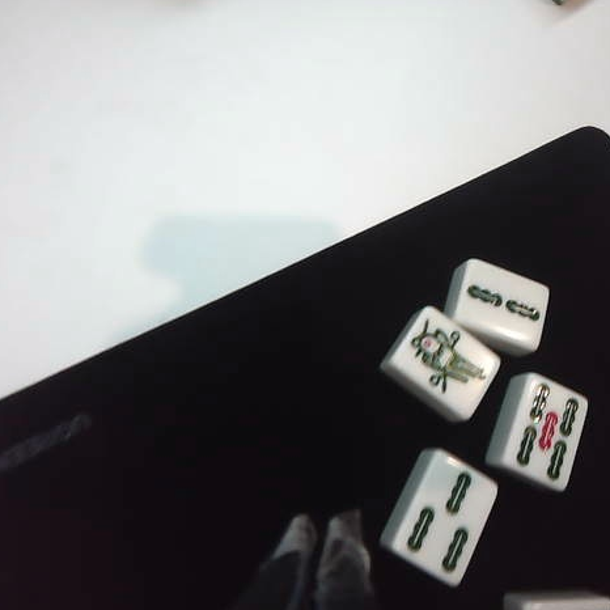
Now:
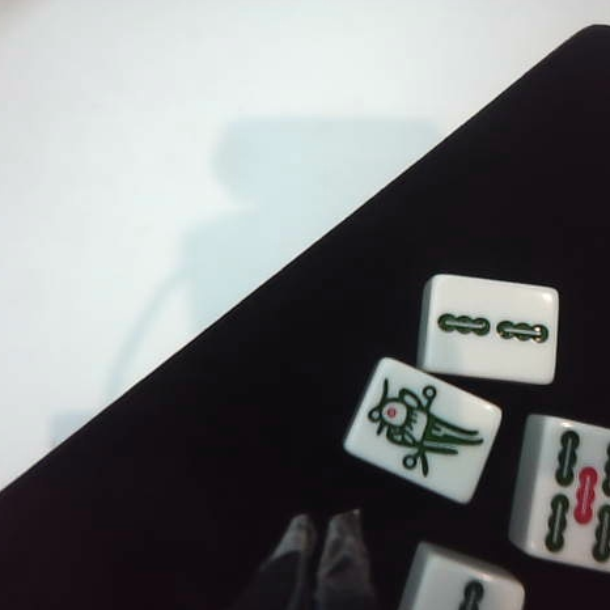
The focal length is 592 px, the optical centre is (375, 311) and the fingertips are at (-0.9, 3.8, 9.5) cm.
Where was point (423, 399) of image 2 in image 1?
[450, 339]
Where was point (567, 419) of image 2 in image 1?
[543, 376]
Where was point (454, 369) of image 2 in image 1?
[474, 325]
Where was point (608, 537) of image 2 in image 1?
[559, 463]
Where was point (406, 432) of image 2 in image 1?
[436, 359]
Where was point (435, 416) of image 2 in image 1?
[456, 353]
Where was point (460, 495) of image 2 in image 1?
[464, 412]
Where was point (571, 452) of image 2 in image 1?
[542, 399]
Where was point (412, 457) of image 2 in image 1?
[437, 377]
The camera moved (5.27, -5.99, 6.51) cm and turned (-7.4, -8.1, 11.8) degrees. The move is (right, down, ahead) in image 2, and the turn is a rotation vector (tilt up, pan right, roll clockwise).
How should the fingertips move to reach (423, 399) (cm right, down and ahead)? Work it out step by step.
In image 1: (450, 339)
Lens distortion: small
Without the rotation = (450, 339) rotated by (7.4, 8.1, -11.8) degrees = (533, 237)
Parallax in y = 237 − 399 = -162 px
Pixels from centre = 237 − 311 = -74 px
Depth = (focal length × move down − pixels from centre × move ahead) / parallax = (592 × (-5.99) − (-74) × 6.51) / (-162) = (-3546.08 − (-481.74)) / (-162) = -3064.34 / (-162) = 18.9 cm
Right of the camera = (x − centre x) × depth / focal length = (423 − 375) × 18.9 / 592 = 1.5 cm
Down from the camera = (y − centre y) × depth / focal length = (399 − 311) × 18.9 / 592 = 2.8 cm
From the fingertips = (right, down, depth) − fingertips = (1.5, 2.8, 18.9) − (-0.9, 3.8, 9.5) = (2.4, -1.0, 9.4) cm
Is that point where the fingertips would close? no
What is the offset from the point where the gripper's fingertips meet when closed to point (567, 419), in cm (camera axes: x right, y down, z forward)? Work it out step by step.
In image 1: (543, 376)
Lens distortion: small
Without the rotation = (543, 376) rotated by (7.4, 8.1, -11.8) degrees = (639, 255)
Parallax in y = 255 − 419 = -164 px
Pixels from centre = 255 − 311 = -56 px
Depth = (focal length × move down − pixels from centre × move ahead) / parallax = (592 × (-5.99) − (-56) × 6.51) / (-164) = (-3546.08 − (-364.56)) / (-164) = -3181.52 / (-164) = 19.4 cm
Right of the camera = (x − centre x) × depth / focal length = (567 − 375) × 19.4 / 592 = 6.3 cm
Down from the camera = (y − centre y) × depth / focal length = (419 − 311) × 19.4 / 592 = 3.5 cm
From the fingertips = (right, down, depth) − fingertips = (6.3, 3.5, 19.4) − (-0.9, 3.8, 9.5) = (7.2, -0.3, 9.9) cm
Is that point where the fingertips would close? no
